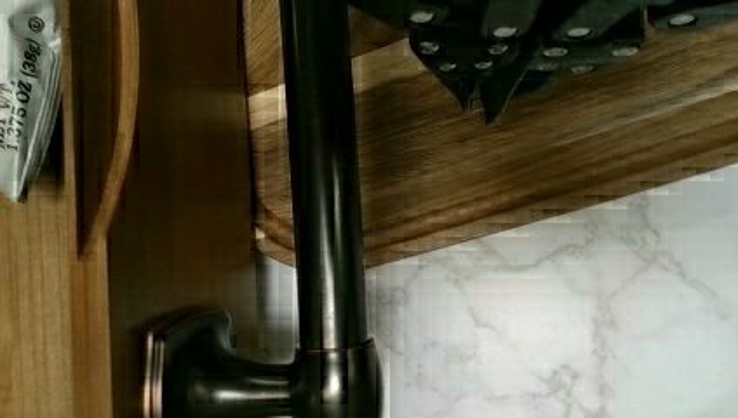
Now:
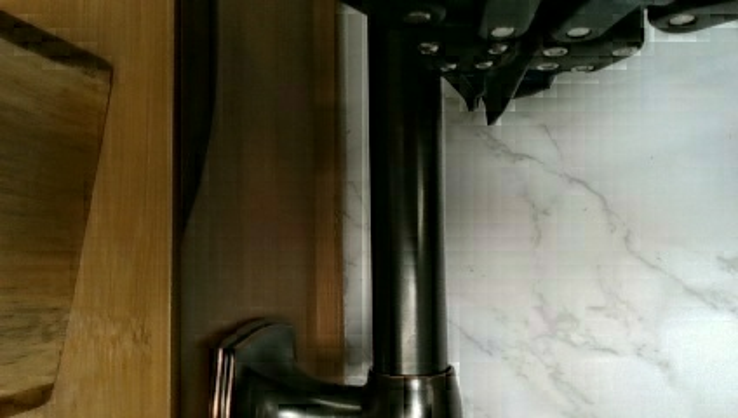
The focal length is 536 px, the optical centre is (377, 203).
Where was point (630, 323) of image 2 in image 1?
hidden
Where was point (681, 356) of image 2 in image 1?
hidden
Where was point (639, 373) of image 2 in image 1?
hidden
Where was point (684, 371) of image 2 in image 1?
hidden
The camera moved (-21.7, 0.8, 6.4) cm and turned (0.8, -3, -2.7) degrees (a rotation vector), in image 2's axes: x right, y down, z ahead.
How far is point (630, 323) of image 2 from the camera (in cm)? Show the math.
In image 1: hidden, so can't triangulate
Depth ~ 22.9 cm
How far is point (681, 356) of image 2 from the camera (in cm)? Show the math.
In image 1: hidden, so can't triangulate
Depth ~ 22.3 cm
